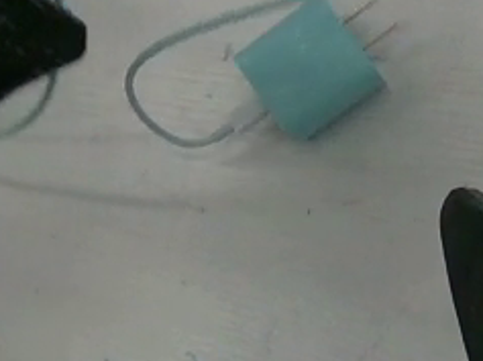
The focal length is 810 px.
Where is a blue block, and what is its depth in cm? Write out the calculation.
Position in the image: (308, 70)
Edges: (261, 103), (354, 37)
Size in the image = √((354 − 261)² + (103 − 37)²) = 114 px
Real size ≈ 4.3 cm
Distance = focal length × real size ÷ size in the image = 810 × 4.3 ÷ 114 = 30.6 cm
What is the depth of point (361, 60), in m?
0.29
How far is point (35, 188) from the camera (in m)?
0.37
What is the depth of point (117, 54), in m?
0.36
